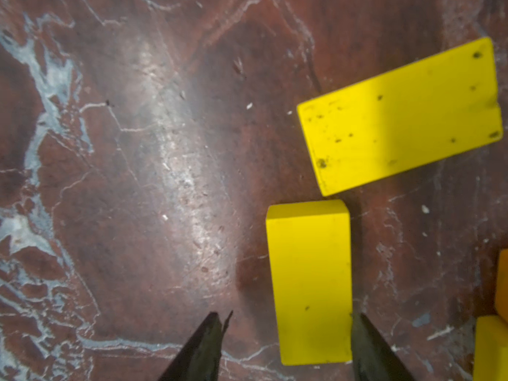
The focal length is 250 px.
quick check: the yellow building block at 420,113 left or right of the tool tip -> right
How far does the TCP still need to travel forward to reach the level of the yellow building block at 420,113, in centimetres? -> 1.7 cm
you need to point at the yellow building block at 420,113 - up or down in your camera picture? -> up
